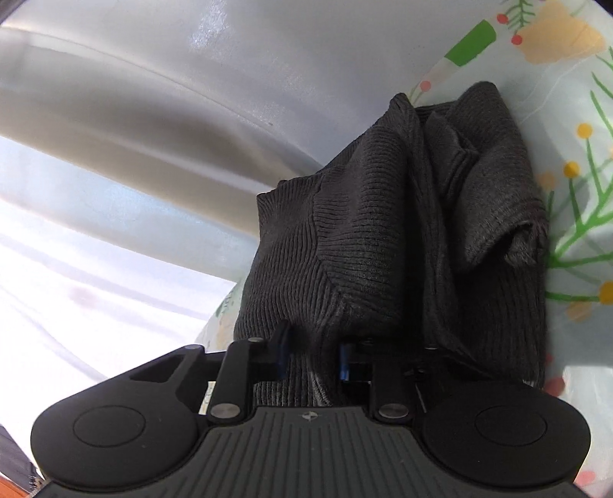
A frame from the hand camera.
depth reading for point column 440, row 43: 0.221 meters
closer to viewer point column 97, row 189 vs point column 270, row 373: point column 270, row 373
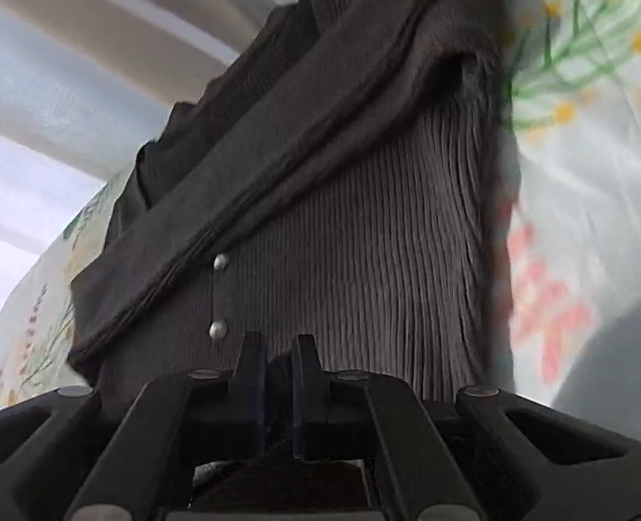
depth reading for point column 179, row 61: 0.520 meters
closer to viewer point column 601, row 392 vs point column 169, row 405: point column 169, row 405
